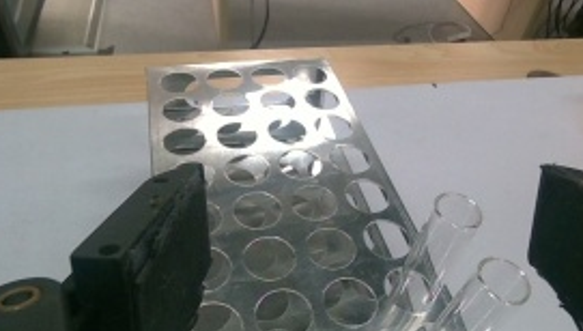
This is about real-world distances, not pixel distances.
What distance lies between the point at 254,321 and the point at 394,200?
3.15 inches

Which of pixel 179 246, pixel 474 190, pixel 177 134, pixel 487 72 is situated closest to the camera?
pixel 179 246

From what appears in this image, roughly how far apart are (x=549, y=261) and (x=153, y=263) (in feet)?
0.251

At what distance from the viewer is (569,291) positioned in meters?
0.085

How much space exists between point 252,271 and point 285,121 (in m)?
0.088

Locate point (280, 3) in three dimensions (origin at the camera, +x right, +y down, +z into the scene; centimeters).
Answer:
(-4.2, -69.0, 203.0)

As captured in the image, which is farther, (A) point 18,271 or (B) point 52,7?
(B) point 52,7

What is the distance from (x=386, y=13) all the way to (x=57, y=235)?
199.1cm

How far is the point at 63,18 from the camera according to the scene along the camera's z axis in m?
1.802

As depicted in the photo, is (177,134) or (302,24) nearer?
(177,134)

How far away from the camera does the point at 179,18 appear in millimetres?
1877

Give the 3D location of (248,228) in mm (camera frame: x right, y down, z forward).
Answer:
(-16, 24, 179)

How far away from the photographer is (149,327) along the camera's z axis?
0.070 metres

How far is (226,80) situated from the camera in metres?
0.252

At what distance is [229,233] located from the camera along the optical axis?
0.178 m

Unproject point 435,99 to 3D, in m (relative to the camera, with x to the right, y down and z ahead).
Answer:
(0.120, -0.054, 0.383)

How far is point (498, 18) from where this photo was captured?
6.138 feet

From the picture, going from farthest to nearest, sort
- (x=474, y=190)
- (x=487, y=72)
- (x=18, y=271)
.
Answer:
(x=487, y=72)
(x=474, y=190)
(x=18, y=271)

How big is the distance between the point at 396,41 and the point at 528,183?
1639 mm

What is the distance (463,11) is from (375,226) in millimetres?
2211

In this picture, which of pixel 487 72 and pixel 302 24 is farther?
pixel 302 24

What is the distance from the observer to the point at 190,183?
3.51 inches

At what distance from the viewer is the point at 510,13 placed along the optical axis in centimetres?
177.2
